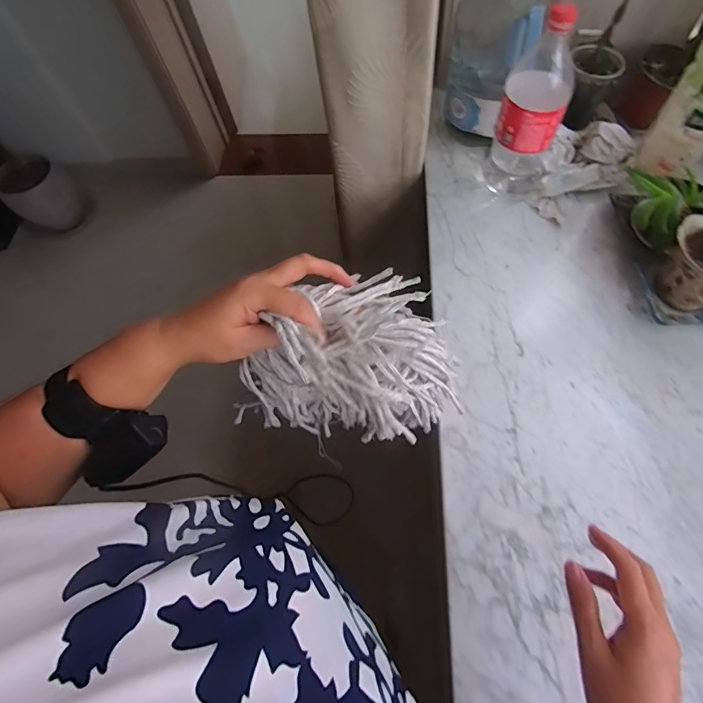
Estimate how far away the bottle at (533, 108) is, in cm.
62.3
